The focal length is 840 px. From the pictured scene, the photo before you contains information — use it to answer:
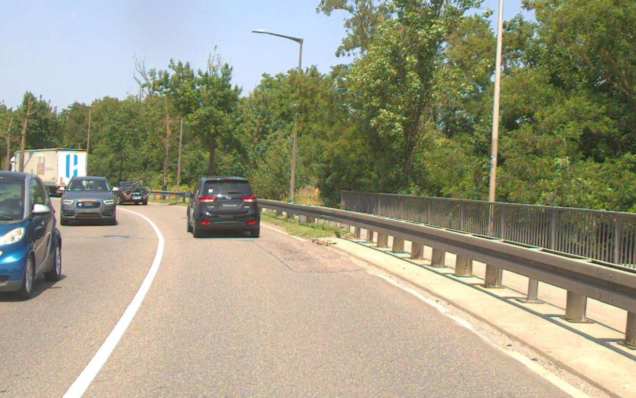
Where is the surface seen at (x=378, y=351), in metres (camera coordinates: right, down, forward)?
(0.54, 1.28, 7.47)

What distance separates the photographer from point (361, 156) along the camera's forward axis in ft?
108

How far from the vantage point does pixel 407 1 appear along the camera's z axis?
2744 centimetres

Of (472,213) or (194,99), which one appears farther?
(194,99)

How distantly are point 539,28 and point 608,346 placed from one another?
18.7 m

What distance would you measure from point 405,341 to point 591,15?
15822 mm

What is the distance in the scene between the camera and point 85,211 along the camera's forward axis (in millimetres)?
27761

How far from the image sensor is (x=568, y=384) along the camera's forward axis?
6339 millimetres

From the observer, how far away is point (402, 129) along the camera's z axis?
1052 inches

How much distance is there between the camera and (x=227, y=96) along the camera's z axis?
157 ft

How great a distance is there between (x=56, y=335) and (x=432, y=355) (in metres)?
3.59

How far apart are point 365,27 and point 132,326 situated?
26.2 m

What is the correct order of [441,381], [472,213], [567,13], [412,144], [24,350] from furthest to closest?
[412,144] > [567,13] > [472,213] > [24,350] > [441,381]

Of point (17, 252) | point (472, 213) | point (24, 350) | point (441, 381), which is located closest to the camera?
point (441, 381)

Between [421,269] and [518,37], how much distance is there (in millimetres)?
17739

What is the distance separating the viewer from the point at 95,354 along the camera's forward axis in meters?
7.21

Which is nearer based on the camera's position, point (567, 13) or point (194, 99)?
point (567, 13)

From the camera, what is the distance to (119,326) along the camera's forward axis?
27.7 ft

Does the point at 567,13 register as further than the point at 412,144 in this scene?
No

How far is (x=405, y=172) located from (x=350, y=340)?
69.3 ft

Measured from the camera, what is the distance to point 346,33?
36136mm

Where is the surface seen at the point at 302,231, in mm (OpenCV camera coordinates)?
(-439, 842, 23070)

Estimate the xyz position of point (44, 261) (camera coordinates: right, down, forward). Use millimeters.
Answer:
(-3717, 808, 11325)
